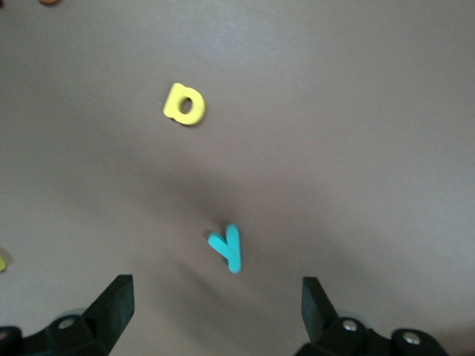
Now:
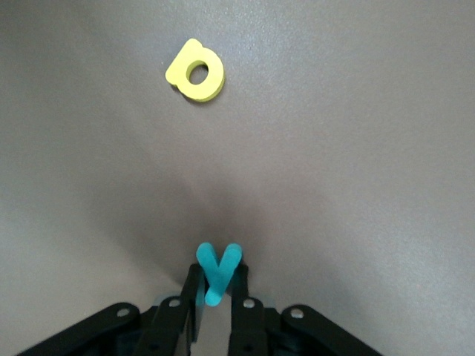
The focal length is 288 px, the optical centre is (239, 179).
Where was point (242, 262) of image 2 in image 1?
[243, 238]
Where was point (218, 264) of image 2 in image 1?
[226, 243]
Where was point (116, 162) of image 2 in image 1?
[139, 180]
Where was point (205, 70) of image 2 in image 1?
[191, 102]
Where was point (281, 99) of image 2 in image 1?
[250, 111]
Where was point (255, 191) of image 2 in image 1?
[245, 183]
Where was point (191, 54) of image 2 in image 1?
[178, 93]
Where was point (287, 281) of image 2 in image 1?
[282, 244]
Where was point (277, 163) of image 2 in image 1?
[257, 159]
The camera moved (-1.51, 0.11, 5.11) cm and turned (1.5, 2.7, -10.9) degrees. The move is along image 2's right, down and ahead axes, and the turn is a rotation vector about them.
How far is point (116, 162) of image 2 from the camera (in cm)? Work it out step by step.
Match in image 1: (139, 180)
Lens distortion: small
Corrected for the turn = (139, 180) rotated by (-1.5, -2.7, 10.9) degrees = (125, 167)
Disparity in x = 125 - 116 = 9 px, too small to triangulate
Depth by eye ≈ 15.3 cm
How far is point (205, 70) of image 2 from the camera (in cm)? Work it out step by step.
Match in image 1: (191, 102)
Lens distortion: small
Corrected for the turn = (191, 102) rotated by (-1.5, -2.7, 10.9) degrees = (192, 100)
Disparity in y = 100 - 70 = 30 px
Pixels from centre = 100 - 179 = -79 px
Depth = (focal length · move down - pixels from centre · move ahead) / disparity = (288 · 0.11 - (-79) · 5.11) / 30 = (31.68 - (-403.69)) / 30 = 435.37 / 30 = 14.5 cm
